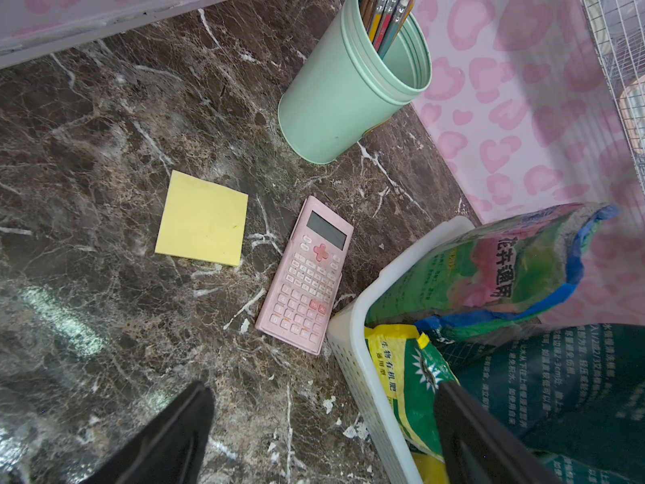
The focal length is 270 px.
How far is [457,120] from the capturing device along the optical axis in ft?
1.767

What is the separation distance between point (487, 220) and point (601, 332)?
469 millimetres

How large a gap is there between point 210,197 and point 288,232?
0.095 meters

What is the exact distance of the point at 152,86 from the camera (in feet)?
0.895

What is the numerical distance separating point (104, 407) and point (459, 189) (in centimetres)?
64.4

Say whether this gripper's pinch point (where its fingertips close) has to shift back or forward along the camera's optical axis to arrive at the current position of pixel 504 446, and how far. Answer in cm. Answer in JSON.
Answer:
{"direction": "back", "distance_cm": 2.9}

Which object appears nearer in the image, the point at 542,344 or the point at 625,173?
the point at 542,344

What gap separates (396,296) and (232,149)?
0.768 ft

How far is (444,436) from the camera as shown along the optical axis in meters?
0.095

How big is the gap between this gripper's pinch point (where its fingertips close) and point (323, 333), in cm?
22.3

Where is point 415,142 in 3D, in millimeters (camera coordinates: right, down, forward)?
(183, -184, 530)

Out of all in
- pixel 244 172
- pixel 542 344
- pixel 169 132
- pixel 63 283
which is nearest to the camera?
pixel 63 283

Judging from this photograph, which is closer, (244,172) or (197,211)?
(197,211)

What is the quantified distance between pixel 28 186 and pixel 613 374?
17.81 inches

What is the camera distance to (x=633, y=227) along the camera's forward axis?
0.504m

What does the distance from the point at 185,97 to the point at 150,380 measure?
0.855ft

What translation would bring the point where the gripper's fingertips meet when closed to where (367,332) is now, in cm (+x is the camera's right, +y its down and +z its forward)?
(4.5, 3.6, 18.1)

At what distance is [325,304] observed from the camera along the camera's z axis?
1.050 ft

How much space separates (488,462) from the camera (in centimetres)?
6.9

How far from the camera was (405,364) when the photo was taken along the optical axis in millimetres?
234

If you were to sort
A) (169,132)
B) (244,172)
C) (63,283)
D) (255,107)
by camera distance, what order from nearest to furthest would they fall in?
1. (63,283)
2. (169,132)
3. (244,172)
4. (255,107)

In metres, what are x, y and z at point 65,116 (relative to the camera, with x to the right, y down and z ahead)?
(-0.217, -0.100, 0.229)

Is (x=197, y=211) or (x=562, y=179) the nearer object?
(x=197, y=211)

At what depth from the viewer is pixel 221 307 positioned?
269 millimetres

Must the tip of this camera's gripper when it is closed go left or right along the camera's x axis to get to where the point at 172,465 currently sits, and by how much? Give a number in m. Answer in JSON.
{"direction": "left", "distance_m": 0.041}

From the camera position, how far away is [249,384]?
0.885 ft

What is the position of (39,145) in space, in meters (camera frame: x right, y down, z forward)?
(-0.226, -0.072, 0.216)
